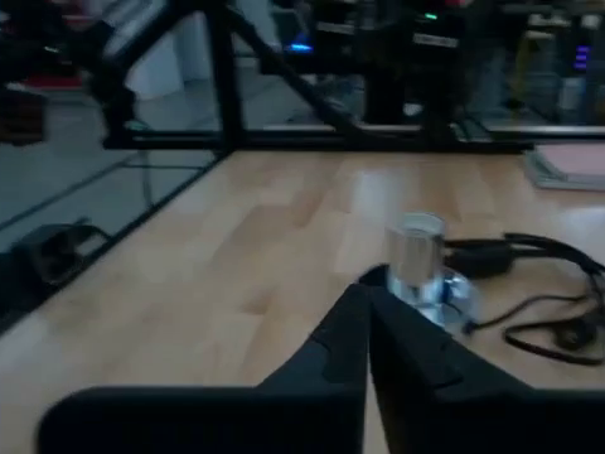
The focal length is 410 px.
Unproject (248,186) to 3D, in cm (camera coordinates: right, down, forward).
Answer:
(-7.6, -5.9, 60.3)

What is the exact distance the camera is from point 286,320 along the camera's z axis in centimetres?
33.3

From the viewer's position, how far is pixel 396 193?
53.9 cm

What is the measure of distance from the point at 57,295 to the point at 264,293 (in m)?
0.194

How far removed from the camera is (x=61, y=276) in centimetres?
39.3

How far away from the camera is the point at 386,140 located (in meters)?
0.693

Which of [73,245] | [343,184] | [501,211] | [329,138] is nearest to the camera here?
[73,245]

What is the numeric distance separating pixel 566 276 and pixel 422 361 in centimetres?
36.1

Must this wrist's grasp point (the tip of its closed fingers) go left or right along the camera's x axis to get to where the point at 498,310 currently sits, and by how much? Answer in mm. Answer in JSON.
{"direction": "right", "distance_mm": 142}

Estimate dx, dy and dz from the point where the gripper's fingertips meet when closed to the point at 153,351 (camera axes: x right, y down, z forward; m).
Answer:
(-0.129, 0.074, 0.207)

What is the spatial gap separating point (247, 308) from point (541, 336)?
0.759 feet

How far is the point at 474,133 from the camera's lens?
2.226 feet

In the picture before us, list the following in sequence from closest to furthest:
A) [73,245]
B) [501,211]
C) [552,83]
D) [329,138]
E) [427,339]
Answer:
[427,339] → [73,245] → [501,211] → [329,138] → [552,83]

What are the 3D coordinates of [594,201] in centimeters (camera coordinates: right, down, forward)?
(35.5, -3.1, 47.6)

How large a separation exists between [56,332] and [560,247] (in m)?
0.445

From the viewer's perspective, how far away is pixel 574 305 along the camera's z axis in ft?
1.043

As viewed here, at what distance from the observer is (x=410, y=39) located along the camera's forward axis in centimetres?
45.6

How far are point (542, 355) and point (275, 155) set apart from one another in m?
0.544

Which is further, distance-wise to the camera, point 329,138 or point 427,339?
point 329,138

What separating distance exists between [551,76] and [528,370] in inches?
128.19

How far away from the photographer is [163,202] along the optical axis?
1.875ft

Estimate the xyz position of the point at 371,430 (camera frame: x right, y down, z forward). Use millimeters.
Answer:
(41, 121, 241)

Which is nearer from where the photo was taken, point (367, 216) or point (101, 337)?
point (101, 337)

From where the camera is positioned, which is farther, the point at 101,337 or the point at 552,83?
the point at 552,83

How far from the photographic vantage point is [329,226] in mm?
473

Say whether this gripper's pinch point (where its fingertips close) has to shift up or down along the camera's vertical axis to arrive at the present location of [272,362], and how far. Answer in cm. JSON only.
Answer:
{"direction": "down", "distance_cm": 7.8}

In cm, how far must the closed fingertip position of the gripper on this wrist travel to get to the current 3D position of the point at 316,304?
24.5
